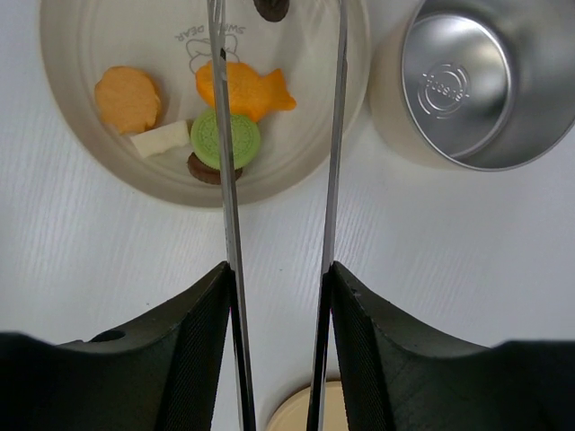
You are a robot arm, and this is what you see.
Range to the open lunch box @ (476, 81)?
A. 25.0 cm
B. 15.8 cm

A

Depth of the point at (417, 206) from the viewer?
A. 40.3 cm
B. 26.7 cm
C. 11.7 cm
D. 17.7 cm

B

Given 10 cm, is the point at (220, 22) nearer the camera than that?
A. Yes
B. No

B

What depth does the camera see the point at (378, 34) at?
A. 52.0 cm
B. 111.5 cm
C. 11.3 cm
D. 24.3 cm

D

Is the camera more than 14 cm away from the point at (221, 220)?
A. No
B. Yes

B

